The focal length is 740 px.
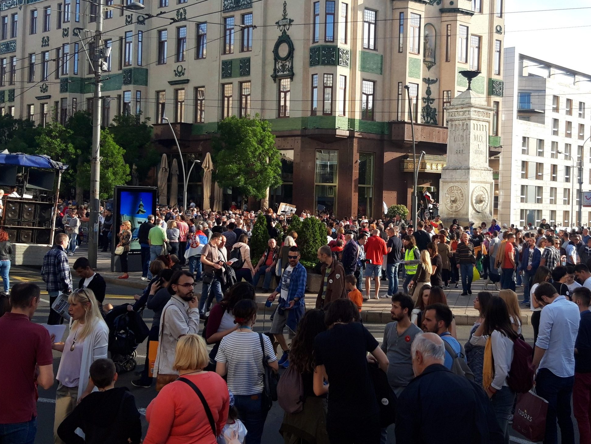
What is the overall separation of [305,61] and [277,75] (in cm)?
189

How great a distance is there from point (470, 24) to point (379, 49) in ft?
21.7

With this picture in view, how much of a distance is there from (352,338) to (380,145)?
38.0 m

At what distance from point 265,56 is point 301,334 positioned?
3827 centimetres

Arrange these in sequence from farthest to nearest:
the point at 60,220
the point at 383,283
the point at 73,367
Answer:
the point at 60,220, the point at 383,283, the point at 73,367

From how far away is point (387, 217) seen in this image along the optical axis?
120 feet

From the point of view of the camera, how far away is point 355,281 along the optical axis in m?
10.7

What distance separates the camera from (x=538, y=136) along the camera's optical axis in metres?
62.1

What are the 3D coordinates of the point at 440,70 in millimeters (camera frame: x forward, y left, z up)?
(44549, -8627, 9009)

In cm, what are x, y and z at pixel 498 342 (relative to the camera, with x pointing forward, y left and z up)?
(622, -168, -100)

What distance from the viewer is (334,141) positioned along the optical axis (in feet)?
136

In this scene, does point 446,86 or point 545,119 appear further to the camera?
point 545,119

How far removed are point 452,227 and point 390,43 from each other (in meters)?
19.2

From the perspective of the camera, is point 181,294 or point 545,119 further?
point 545,119

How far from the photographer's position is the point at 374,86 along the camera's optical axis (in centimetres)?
4270

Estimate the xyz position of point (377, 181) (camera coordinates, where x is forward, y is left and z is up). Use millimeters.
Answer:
(42640, -4654, 2322)

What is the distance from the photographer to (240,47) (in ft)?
144

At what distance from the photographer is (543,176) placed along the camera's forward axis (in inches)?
2452

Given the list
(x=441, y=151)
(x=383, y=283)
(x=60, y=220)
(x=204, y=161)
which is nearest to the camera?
(x=383, y=283)

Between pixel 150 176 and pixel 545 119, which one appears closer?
pixel 150 176

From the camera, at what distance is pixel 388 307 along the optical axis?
1639 centimetres

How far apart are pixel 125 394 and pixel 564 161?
2556 inches

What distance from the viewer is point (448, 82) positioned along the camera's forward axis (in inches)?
1750
